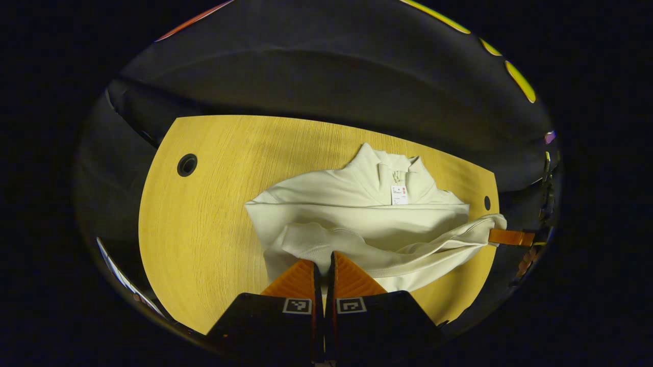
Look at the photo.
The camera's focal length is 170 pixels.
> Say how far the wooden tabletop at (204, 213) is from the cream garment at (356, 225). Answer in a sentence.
The Euclidean distance from the wooden tabletop at (204, 213) to the cream garment at (356, 225) measures 28.2 centimetres.
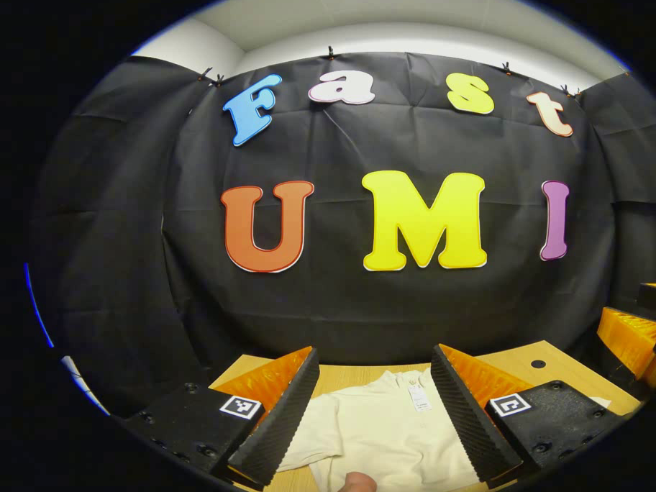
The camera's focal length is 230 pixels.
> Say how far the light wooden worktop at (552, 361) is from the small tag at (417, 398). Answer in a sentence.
The Euclidean distance from the light wooden worktop at (552, 361) to the small tag at (417, 398) measures 46.5 centimetres.
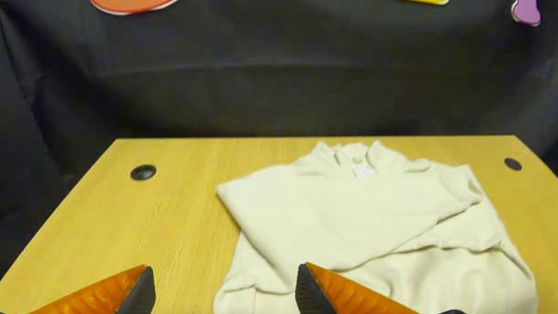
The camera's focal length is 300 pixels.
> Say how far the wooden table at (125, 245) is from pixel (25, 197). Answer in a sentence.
The Euclidean distance from the wooden table at (125, 245) to pixel (25, 197) measures 45.2 centimetres.
